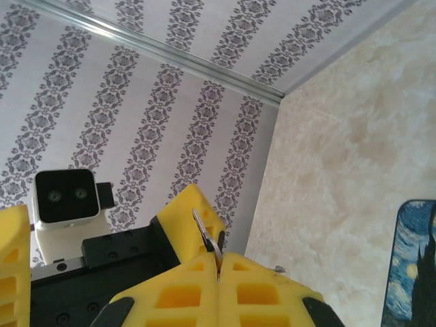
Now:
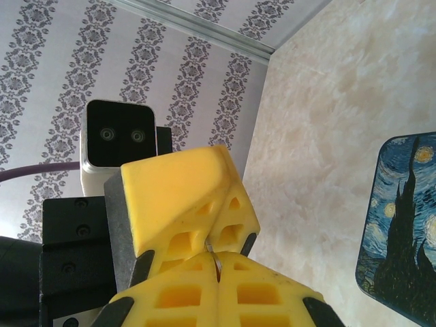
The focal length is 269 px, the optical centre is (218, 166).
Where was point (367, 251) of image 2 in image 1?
[391, 311]
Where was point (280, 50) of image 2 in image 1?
[291, 96]
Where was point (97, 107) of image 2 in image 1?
moved
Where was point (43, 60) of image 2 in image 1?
[69, 100]
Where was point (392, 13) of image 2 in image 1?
[399, 75]
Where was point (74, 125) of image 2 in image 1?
[93, 161]
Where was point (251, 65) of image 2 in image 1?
[262, 107]
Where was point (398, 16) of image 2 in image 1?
[405, 79]
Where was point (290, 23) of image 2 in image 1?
[300, 72]
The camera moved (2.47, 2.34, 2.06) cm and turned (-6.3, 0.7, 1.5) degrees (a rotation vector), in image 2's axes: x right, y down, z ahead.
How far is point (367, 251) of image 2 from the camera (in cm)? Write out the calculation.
Match in image 1: (391, 311)
Lens distortion: small
Corrected for the turn = (391, 311) rotated by (6.3, -0.7, -1.5) degrees = (381, 270)
Parallax in y = 270 - 251 = 19 px
Pixels from centre = 270 - 166 = 104 px
Depth = (focal length × move down - pixels from centre × move ahead) / parallax = (269 × 2.34 - 104 × 2.06) / 19 = (629.46 - 214.24) / 19 = 415.22 / 19 = 21.9 cm
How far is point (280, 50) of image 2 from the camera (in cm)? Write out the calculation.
Match in image 1: (291, 96)
Lens distortion: small
Corrected for the turn = (291, 96) rotated by (6.3, -0.7, -1.5) degrees = (288, 62)
Parallax in y = 62 - 50 = 12 px
Pixels from centre = 62 - 166 = -104 px
Depth = (focal length × move down - pixels from centre × move ahead) / parallax = (269 × 2.34 - (-104) × 2.06) / 12 = (629.46 - (-214.24)) / 12 = 843.7 / 12 = 70.3 cm
